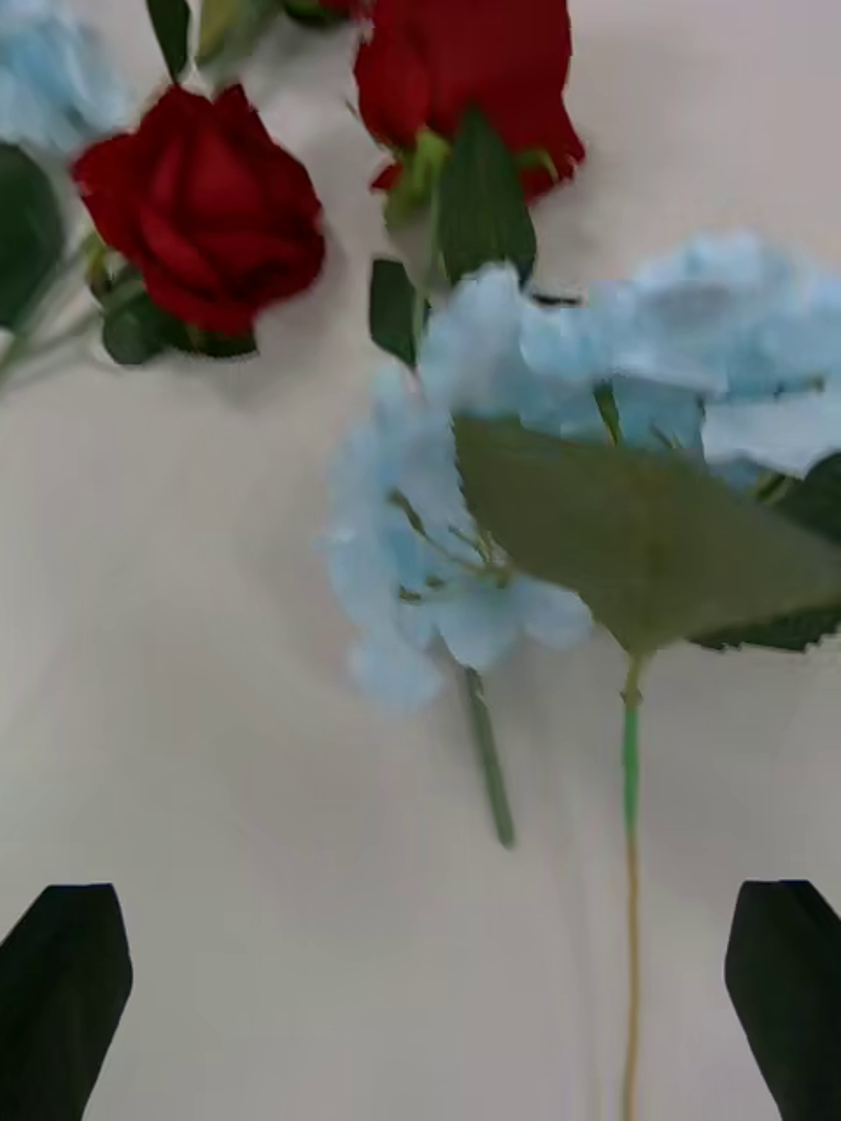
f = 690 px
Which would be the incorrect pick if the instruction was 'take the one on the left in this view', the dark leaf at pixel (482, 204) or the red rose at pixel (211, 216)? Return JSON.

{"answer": "the dark leaf"}

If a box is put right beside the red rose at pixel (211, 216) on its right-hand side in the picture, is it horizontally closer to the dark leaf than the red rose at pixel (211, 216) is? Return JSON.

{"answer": "yes"}

